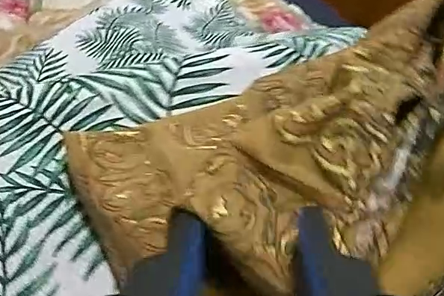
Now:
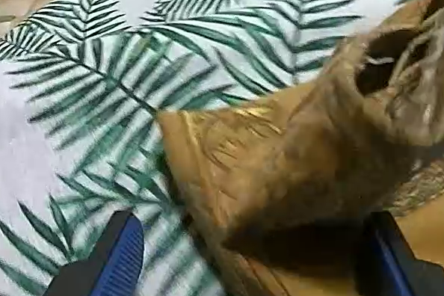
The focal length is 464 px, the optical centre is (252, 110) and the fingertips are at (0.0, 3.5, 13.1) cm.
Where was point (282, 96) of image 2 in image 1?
[154, 124]
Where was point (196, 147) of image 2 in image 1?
[85, 153]
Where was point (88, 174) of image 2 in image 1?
[18, 173]
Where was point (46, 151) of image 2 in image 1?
out of view
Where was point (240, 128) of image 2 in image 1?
[117, 143]
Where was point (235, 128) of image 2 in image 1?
[114, 143]
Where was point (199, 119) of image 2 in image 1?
[89, 137]
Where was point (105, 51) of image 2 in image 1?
[34, 94]
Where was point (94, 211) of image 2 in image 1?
[20, 195]
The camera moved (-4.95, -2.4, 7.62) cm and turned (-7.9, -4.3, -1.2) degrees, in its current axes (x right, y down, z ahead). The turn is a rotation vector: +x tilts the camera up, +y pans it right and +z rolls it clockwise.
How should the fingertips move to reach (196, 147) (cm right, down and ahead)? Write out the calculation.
Match in image 1: (85, 153)
Lens distortion: too large to triangulate
Depth by eye ≈ 15.3 cm
Right of the camera = (x − centre x) × depth / focal length = (196 − 252) × 15.3 / 464 = -1.8 cm
Down from the camera = (y − centre y) × depth / focal length = (147 − 110) × 15.3 / 464 = 1.2 cm
From the fingertips = (right, down, depth) − fingertips = (-1.8, 1.2, 15.3) − (0.0, 3.5, 13.1) = (-1.8, -2.3, 2.2) cm
Would the fingertips close on that exact spot? no
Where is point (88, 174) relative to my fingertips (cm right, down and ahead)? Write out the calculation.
Match in image 1: (18, 173)
Lens distortion: large, but it has little effect on this depth
With the camera's turn undone = (18, 173) rotated by (7.9, 4.3, 1.2) degrees = (61, 103)
Shift in y = 103 − 174 = -71 px
Pixels from centre = 103 − 110 = -7 px
Depth = (focal length × move down − pixels from centre × move ahead) / shift = (464 × (-2.4) − (-7) × 7.62) / (-71) = (-1113.6 − (-53.34)) / (-71) = -1060.26 / (-71) = 14.9 cm
Right of the camera ≈ -5.5 cm
Down from the camera ≈ 2.2 cm
From the fingertips = (right, down, depth) − fingertips = (-5.5, 2.2, 14.9) − (0.0, 3.5, 13.1) = (-5.5, -1.3, 1.8) cm
Would the fingertips close on that exact spot? no
